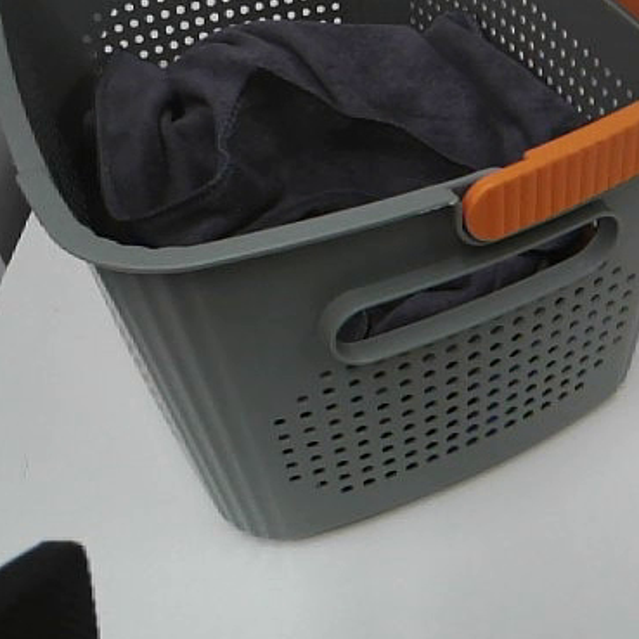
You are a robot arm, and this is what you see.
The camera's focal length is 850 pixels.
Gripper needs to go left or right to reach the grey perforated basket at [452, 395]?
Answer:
Right.
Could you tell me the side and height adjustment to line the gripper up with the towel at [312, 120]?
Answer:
Left: 55mm, up: 39mm.
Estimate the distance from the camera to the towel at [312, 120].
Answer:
~430mm.
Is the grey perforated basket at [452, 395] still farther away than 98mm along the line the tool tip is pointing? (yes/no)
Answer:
Yes.
